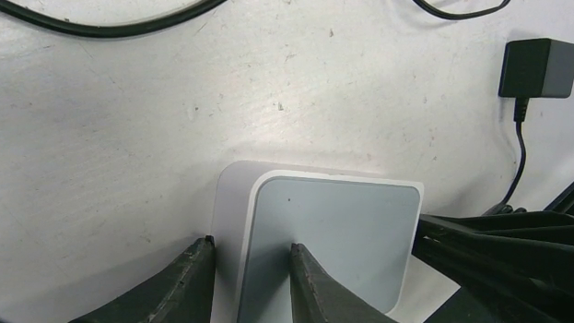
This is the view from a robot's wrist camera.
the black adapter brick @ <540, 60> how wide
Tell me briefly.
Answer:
I'd say 3.4 cm.
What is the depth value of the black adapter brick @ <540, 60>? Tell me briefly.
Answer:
Around 24.0 cm.
